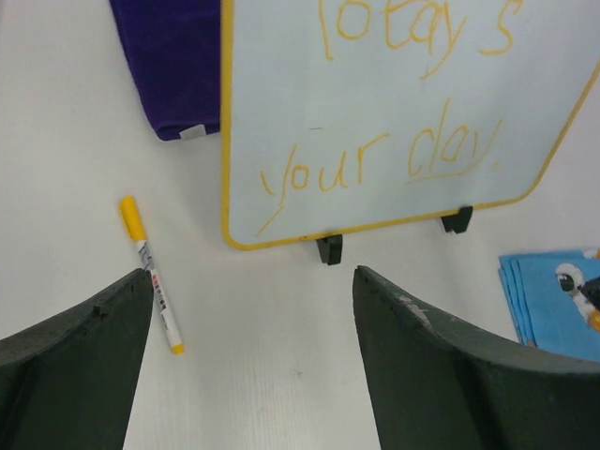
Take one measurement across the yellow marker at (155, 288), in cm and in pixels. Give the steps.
True size ~ 14.0 cm
Endpoints: (124, 197), (178, 353)
Apparent size = sqrt((178 - 124)**2 + (353 - 197)**2) = 165 px
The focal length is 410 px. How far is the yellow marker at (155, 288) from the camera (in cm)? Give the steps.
Distance from the camera = focal length * true size / apparent size = 410 * 14.0 / 165 = 34.8 cm
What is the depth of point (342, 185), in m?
0.338
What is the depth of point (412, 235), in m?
0.423
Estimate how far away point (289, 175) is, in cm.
31.6
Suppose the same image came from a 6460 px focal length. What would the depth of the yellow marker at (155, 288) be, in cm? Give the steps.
Distance from the camera = focal length * true size / apparent size = 6460 * 14.0 / 165 = 548.1 cm
